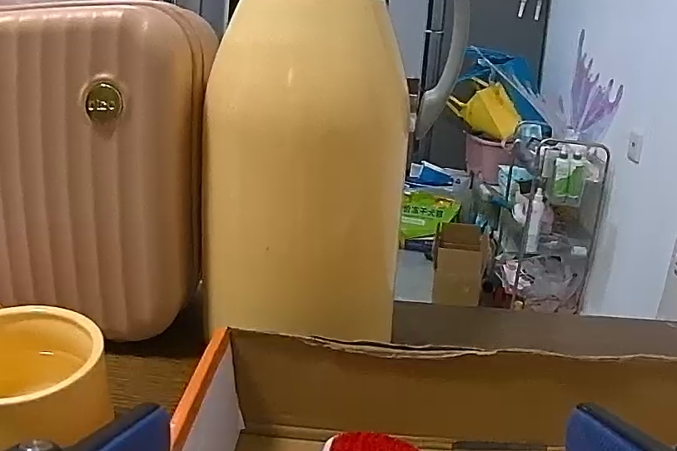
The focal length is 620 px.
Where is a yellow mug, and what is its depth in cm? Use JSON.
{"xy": [17, 379], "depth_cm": 30.4}
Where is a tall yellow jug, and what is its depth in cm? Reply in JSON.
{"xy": [309, 134], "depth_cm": 36.6}
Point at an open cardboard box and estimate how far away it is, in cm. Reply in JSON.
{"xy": [481, 371], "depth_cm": 33.4}
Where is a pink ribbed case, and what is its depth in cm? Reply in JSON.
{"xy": [17, 167], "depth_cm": 35.9}
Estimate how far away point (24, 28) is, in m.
0.327
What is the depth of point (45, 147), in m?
0.355
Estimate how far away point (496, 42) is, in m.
2.786
